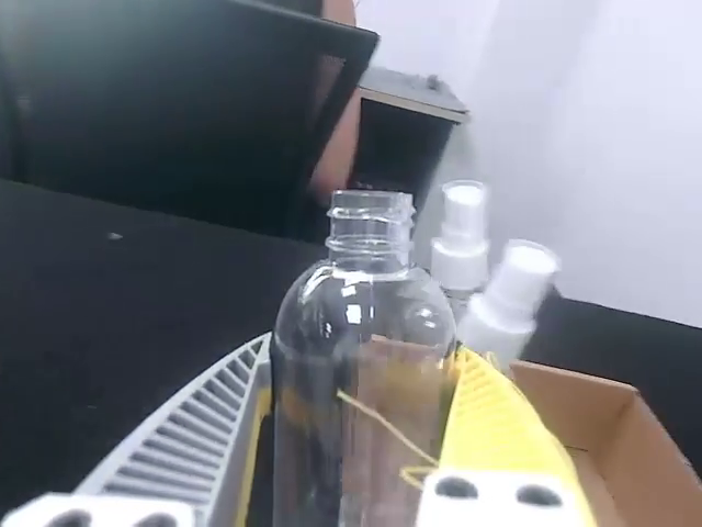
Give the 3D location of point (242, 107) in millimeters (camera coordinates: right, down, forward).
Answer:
(-108, -170, 566)

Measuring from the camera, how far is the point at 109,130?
0.569 metres

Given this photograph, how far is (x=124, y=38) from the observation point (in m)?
0.506

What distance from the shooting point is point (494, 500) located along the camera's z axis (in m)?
0.074

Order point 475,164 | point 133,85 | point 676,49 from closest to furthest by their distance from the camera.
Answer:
point 133,85
point 676,49
point 475,164

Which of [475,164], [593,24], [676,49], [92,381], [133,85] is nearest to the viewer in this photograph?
[92,381]

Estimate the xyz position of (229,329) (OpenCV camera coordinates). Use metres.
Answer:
(-0.066, 0.045, 0.306)

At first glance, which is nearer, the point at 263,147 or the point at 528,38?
the point at 263,147

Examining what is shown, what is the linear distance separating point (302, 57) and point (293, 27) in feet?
0.108

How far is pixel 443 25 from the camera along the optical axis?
1.582 m

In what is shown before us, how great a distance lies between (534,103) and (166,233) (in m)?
1.345

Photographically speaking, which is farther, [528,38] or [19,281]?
[528,38]

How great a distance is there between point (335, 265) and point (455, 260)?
4.00 inches

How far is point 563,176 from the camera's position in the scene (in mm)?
1347

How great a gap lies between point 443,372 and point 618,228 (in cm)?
116.1

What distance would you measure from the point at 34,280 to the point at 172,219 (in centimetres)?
12.5

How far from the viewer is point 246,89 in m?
0.552

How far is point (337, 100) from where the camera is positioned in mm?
586

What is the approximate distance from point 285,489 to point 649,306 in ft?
3.460

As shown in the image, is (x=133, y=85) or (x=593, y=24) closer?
(x=133, y=85)

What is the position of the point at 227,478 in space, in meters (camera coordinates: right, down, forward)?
(-0.019, 0.039, 0.088)

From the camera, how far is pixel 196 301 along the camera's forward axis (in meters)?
0.323

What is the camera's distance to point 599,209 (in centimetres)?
117.9
